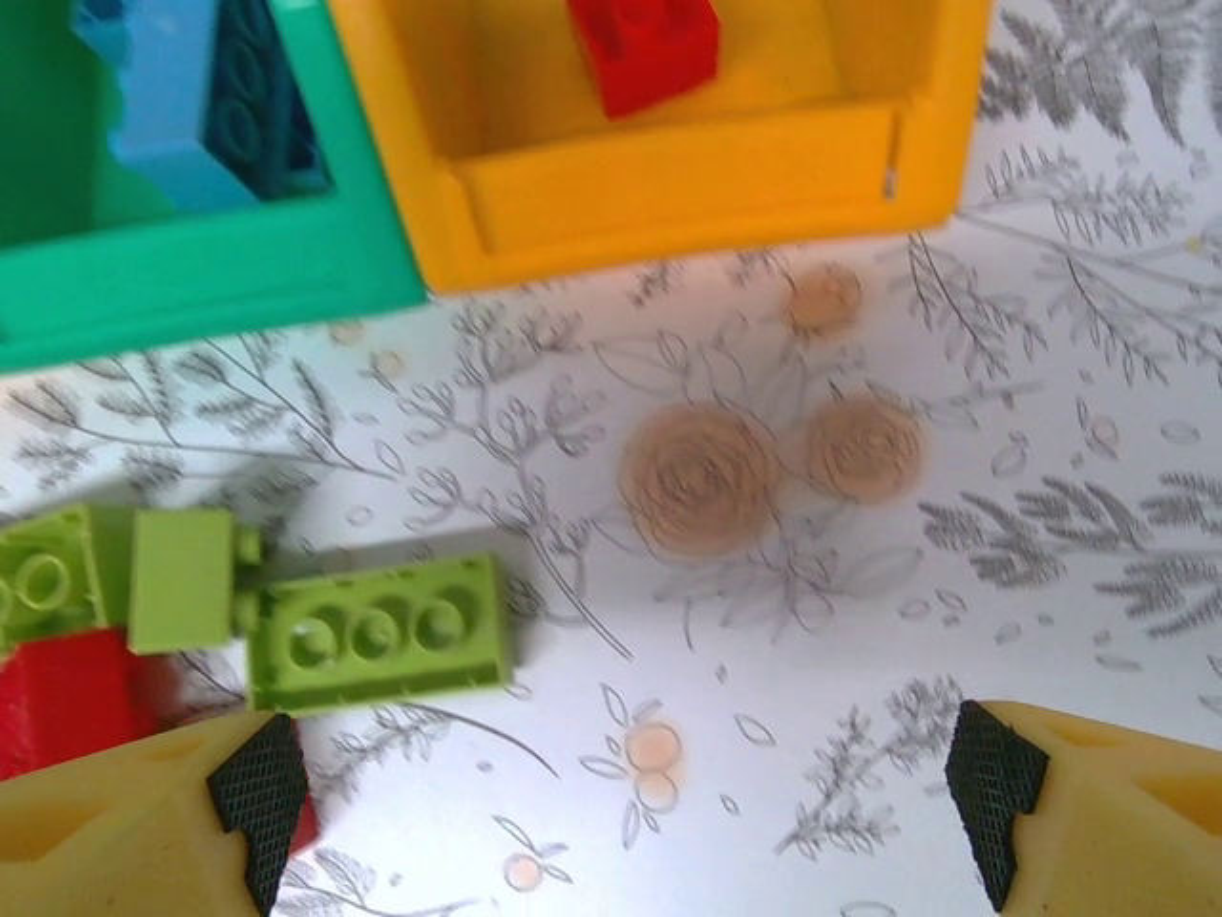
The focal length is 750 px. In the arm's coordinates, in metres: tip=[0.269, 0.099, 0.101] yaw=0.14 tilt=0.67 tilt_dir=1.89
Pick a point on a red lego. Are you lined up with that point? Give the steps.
Red lego: pixel (652, 48)
Where the gripper would land if lowered vertically: (674, 685)
Gap right in the picture ≈ 0.002 m
Gap up in the picture ≈ 0.155 m
Picture right, in the arm's axes = (cos(yaw), sin(yaw)) = (cos(0.14), sin(0.14)) = (0.990, 0.140)
Picture up, in the arm's axes = (-sin(yaw), cos(yaw)) = (-0.140, 0.990)
Move = gap right × picture right + gap up × picture up = 0.002 × (0.990, 0.140) + 0.155 × (-0.140, 0.990) = (-0.020, 0.154) m
New position = tip + move = (0.269, 0.099) + (-0.020, 0.154) = (0.249, 0.253) m
Length of the move = √((-0.020)² + 0.154²) = 0.155 m
Lined up (within 0.02 m)? 0.155 ≥ 0.02, so no
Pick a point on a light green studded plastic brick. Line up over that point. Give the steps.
Light green studded plastic brick: pixel (422, 629)
Where the gripper would land if lowered vertically: (674, 685)
Gap right in the picture ≈ -0.060 m
Gap up in the picture ≈ 0.014 m
Picture right, in the arm's axes = (cos(yaw), sin(yaw)) = (cos(0.14), sin(0.14)) = (0.990, 0.140)
Picture up, in the arm's axes = (-sin(yaw), cos(yaw)) = (-0.140, 0.990)
Move = gap right × picture right + gap up × picture up = -0.060 × (0.990, 0.140) + 0.014 × (-0.140, 0.990) = (-0.061, 0.005) m
New position = tip + move = (0.269, 0.099) + (-0.061, 0.005) = (0.208, 0.104) m
Length of the move = √((-0.061)² + 0.005²) = 0.061 m
Lined up before moving (within 0.02 m)? 0.061 ≥ 0.02, so no
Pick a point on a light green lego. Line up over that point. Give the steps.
Light green lego: pixel (188, 602)
Where the gripper would land if lowered vertically: (674, 685)
Gap right in the picture ≈ -0.105 m
Gap up in the picture ≈ 0.021 m
Picture right, in the arm's axes = (cos(yaw), sin(yaw)) = (cos(0.14), sin(0.14)) = (0.990, 0.140)
Picture up, in the arm's axes = (-sin(yaw), cos(yaw)) = (-0.140, 0.990)
Move = gap right × picture right + gap up × picture up = -0.105 × (0.990, 0.140) + 0.021 × (-0.140, 0.990) = (-0.107, 0.006) m
New position = tip + move = (0.269, 0.099) + (-0.107, 0.006) = (0.162, 0.105) m
Length of the move = √((-0.107)² + 0.006²) = 0.107 m
Lined up before moving (within 0.02 m)? 0.107 ≥ 0.02, so no
